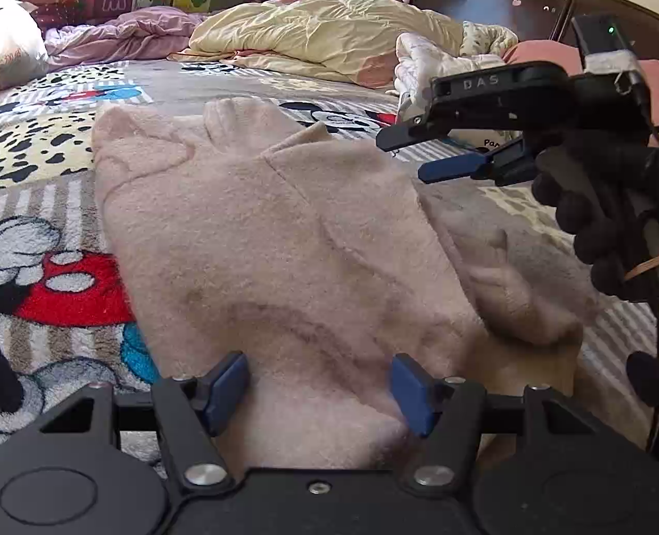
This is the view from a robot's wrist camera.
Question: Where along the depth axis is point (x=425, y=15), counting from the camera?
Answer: 38.3 inches

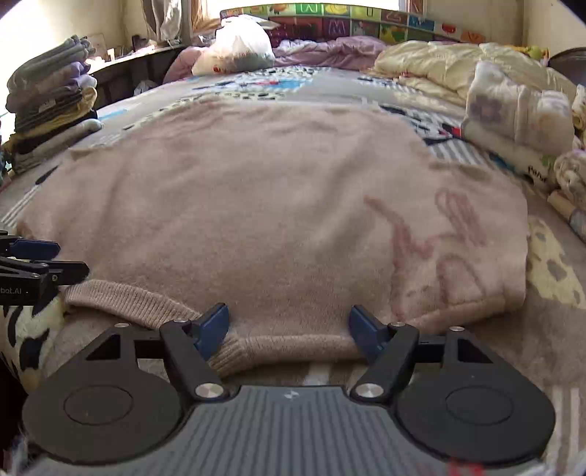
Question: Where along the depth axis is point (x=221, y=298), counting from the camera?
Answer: 6.1 inches

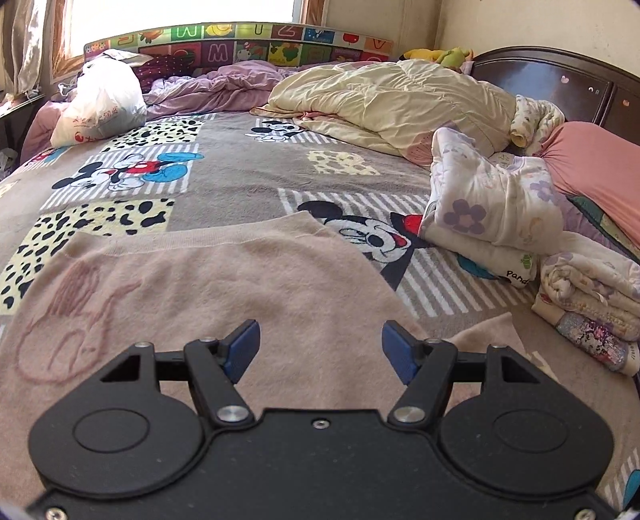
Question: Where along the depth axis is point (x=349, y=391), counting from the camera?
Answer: 9.1 inches

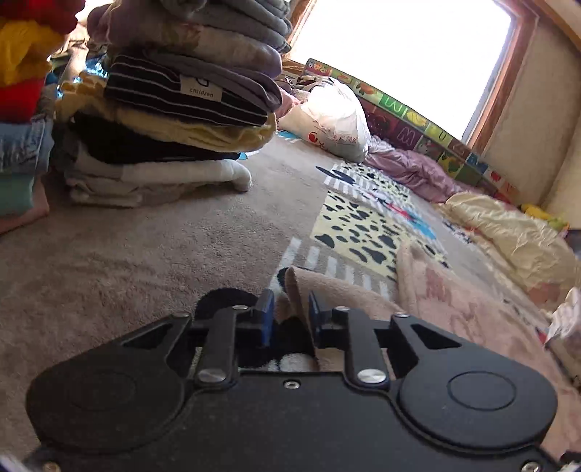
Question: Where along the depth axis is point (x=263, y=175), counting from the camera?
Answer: 18.3 inches

